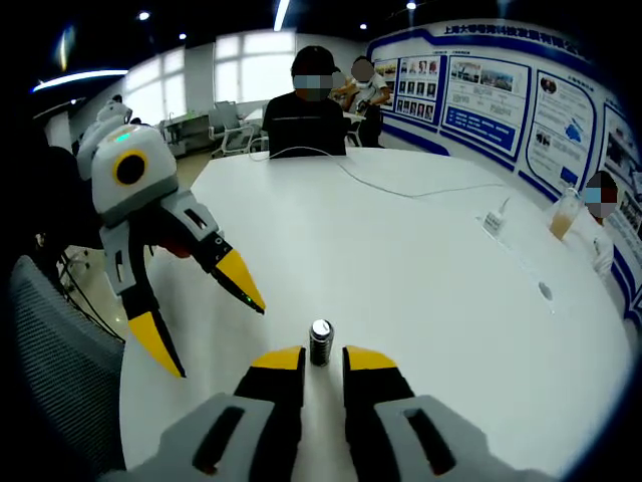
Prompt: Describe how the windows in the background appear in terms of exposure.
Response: The windows are overexposed and look almost pure white.

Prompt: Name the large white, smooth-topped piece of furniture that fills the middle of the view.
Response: a table

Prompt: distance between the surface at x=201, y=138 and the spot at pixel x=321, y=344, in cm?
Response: 471.3 centimetres

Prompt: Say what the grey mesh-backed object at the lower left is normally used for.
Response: sitting on

